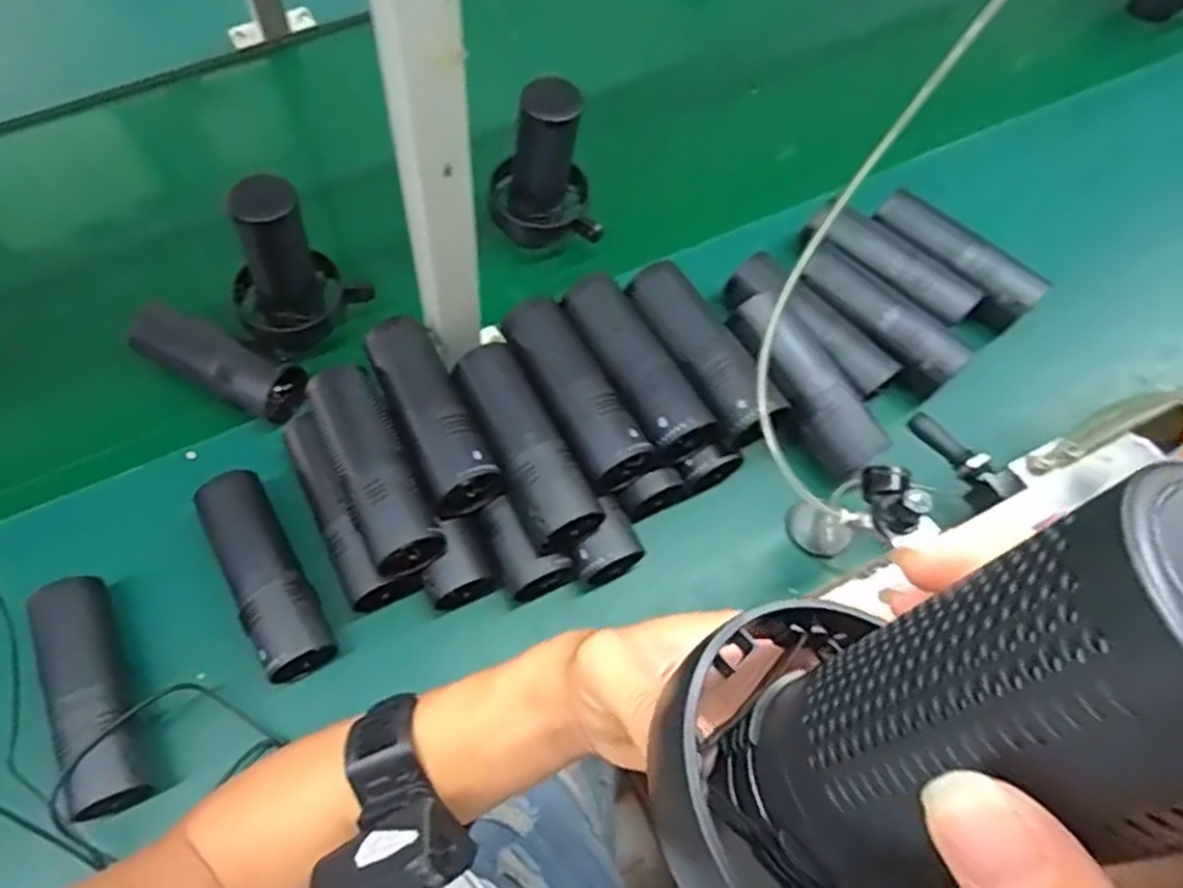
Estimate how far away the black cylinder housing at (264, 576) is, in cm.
57.2
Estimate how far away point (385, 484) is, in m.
0.529
